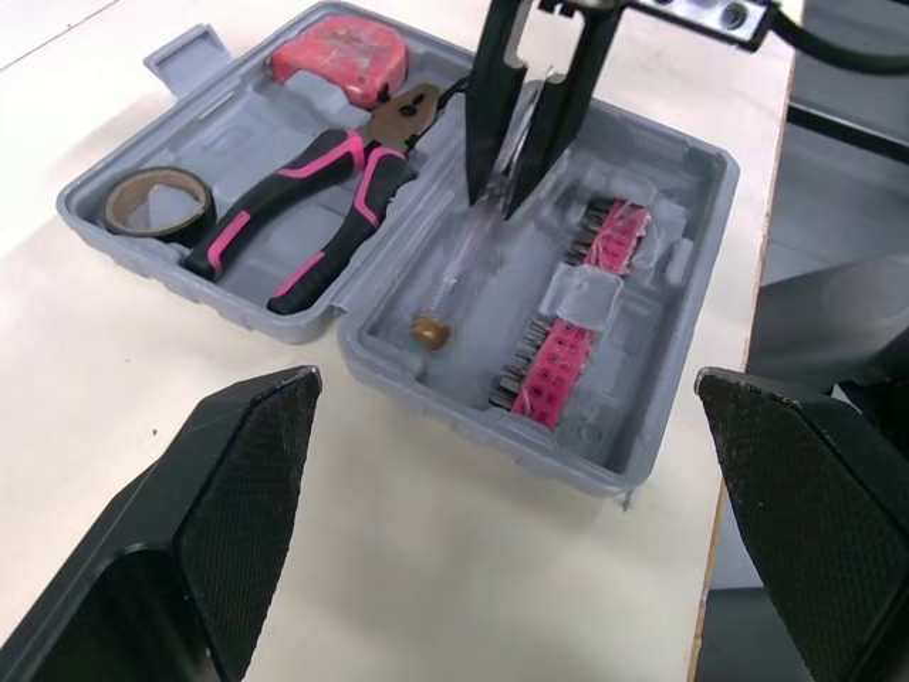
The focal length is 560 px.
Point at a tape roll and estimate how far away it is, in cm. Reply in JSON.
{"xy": [128, 195], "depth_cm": 23.4}
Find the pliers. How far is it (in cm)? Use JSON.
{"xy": [377, 148], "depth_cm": 25.8}
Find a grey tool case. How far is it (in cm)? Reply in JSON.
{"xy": [235, 124], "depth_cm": 26.8}
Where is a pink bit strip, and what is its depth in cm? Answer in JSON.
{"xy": [307, 266], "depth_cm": 21.7}
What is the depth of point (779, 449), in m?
0.079
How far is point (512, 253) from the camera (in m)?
0.245
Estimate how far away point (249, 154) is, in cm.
25.8
